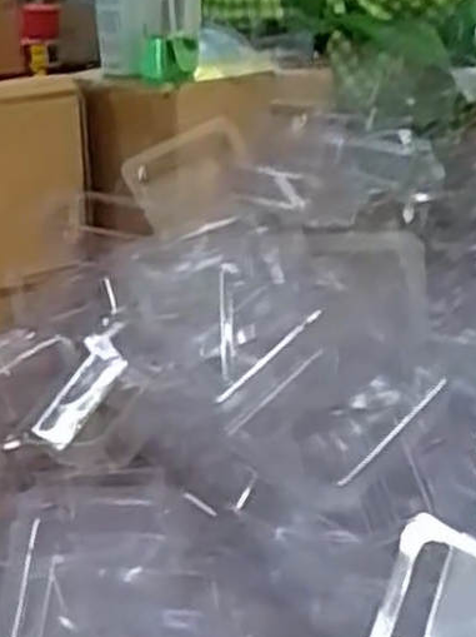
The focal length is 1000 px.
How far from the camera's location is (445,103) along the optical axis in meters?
0.637

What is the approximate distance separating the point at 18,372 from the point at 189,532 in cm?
12.3

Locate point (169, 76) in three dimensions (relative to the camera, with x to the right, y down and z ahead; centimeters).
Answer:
(-4.1, -13.6, 58.4)

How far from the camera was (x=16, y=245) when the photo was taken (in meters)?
0.598

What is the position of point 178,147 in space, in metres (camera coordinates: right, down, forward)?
(-0.035, -0.096, 0.577)

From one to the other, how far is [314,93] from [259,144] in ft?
0.140

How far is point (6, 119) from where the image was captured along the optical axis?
574 millimetres

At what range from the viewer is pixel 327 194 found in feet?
1.821

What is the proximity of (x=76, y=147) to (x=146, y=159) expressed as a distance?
2.14 inches

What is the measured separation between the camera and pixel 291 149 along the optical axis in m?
0.625

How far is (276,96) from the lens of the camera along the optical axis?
1.966 ft

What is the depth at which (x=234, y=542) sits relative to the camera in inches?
17.17

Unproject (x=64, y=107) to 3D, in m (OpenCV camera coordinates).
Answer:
(-0.104, -0.124, 0.597)

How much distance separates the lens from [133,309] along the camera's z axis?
48.3 cm

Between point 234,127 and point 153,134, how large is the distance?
4.8cm

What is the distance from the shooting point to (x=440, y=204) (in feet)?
1.967
